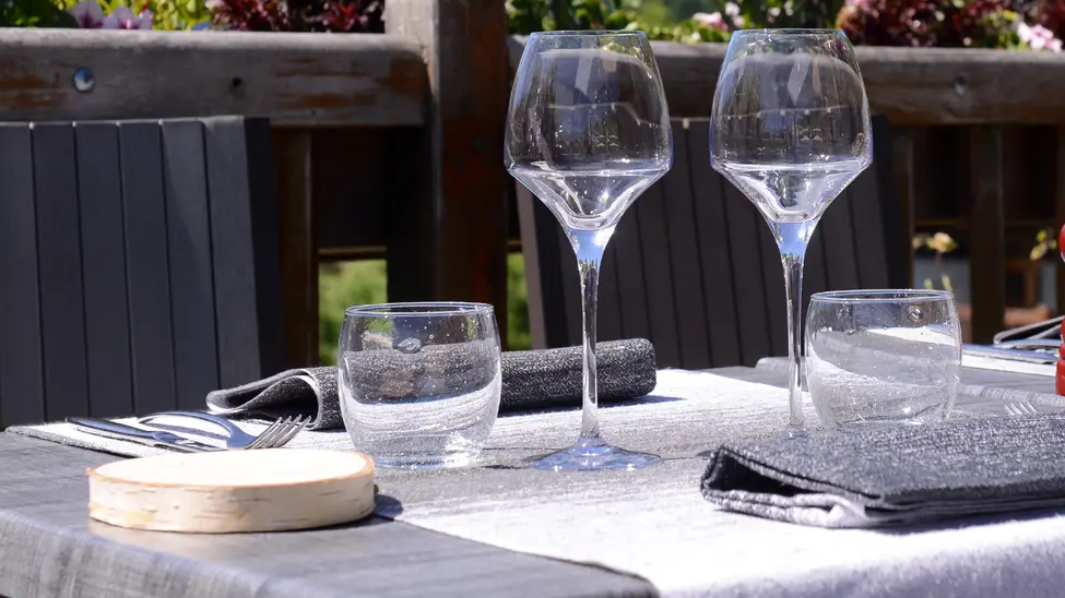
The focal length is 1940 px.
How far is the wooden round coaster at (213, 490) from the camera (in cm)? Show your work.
Edges: (89, 495), (375, 486)
Actual span parallel to the image plane ≈ 15.5 cm
Span in the image = √((375 − 89)² + (495 − 486)²) = 286 px
Distance = focal length × actual span / span in the image = 1940 × 15.5 / 286 = 105.1 cm
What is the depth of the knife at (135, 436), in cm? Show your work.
Edges: (68, 419), (218, 449)
Actual span parallel to the image plane ≈ 10.9 cm
Span in the image = √((218 − 68)² + (449 − 419)²) = 153 px
Distance = focal length × actual span / span in the image = 1940 × 10.9 / 153 = 138.2 cm
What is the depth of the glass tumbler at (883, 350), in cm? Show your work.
Edges: (804, 359), (961, 358)
Actual span parallel to the image plane ≈ 10.5 cm
Span in the image = √((961 − 804)² + (359 − 358)²) = 157 px
Distance = focal length × actual span / span in the image = 1940 × 10.5 / 157 = 129.7 cm
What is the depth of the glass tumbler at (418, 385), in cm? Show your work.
Edges: (418, 302), (418, 469)
Actual span parallel to the image plane ≈ 10.7 cm
Span in the image = 469 − 302 = 167 px
Distance = focal length × actual span / span in the image = 1940 × 10.7 / 167 = 124.3 cm
